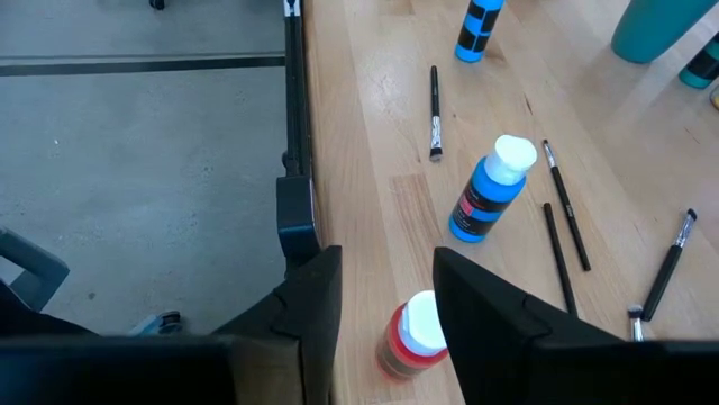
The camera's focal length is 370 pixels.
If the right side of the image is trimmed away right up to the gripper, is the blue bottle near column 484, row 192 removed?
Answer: yes
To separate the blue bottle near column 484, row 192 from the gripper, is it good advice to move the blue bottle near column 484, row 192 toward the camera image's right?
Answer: yes
